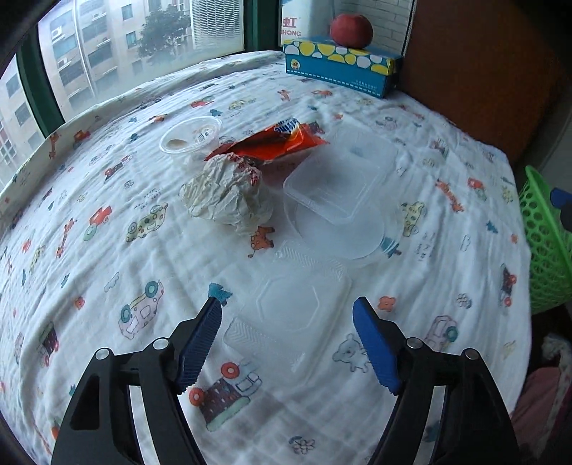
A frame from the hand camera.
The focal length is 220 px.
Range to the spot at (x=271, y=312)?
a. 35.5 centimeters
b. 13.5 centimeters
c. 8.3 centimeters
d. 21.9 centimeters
b
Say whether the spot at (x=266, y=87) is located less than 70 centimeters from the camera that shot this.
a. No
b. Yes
b
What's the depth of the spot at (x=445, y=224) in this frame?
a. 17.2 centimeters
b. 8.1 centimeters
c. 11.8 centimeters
a
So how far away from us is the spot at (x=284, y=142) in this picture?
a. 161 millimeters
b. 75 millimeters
a
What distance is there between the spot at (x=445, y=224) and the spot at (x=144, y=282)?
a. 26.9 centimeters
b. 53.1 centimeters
a
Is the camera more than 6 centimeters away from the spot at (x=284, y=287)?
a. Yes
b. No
a
